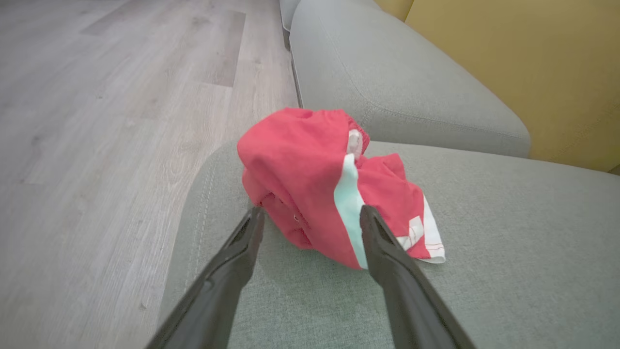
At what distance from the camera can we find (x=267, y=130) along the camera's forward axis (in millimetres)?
174

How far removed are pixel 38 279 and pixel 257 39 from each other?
1.592 meters

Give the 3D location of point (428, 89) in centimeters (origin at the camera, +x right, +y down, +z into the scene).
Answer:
(29.9, -21.1, 60.4)

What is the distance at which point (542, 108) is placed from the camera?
66.5cm

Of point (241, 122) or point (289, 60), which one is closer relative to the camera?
point (241, 122)

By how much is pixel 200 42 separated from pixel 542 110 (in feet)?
5.012

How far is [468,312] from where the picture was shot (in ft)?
0.675

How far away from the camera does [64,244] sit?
0.494 meters

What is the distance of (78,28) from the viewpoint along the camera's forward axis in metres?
1.125

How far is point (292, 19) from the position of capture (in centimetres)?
132.9

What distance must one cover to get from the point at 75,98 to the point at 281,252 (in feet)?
3.350

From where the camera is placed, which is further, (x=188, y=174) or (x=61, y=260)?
(x=188, y=174)

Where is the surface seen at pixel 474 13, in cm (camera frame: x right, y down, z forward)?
(64.6, -62.8, 92.1)

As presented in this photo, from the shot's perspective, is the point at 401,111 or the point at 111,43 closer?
the point at 401,111

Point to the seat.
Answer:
(484, 232)

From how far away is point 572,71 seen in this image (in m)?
0.600

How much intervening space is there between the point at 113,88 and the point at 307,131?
1.058 metres

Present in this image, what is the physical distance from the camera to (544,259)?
272 millimetres
